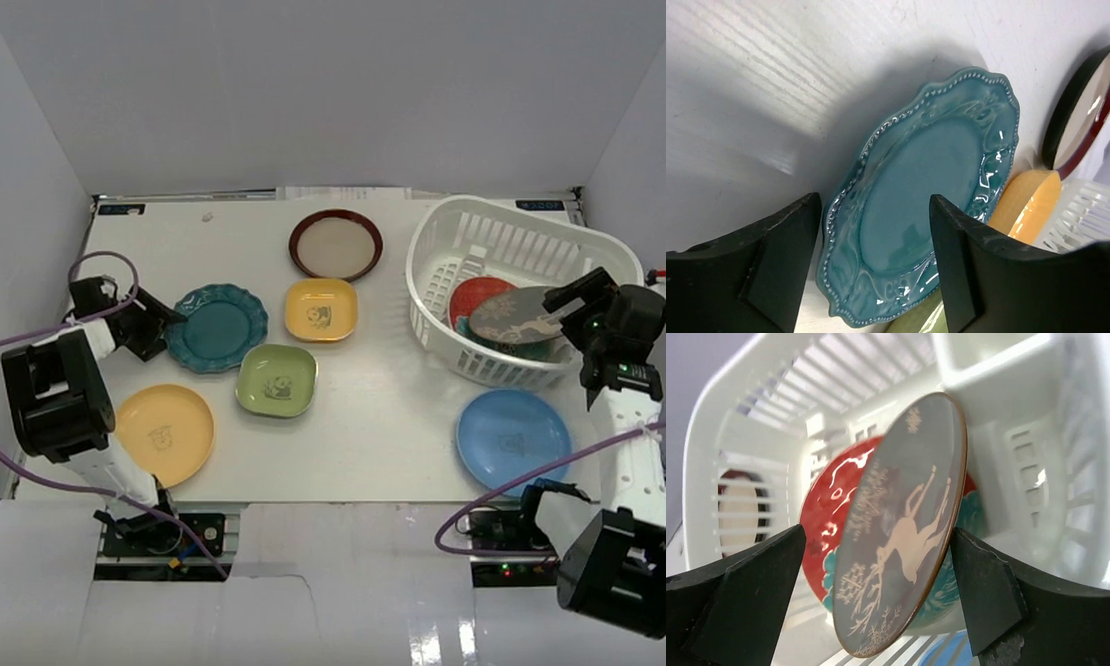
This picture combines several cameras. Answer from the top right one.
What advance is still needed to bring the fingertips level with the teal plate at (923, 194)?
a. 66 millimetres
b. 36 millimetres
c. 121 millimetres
b.
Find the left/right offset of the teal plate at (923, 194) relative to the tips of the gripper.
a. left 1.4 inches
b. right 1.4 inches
b.
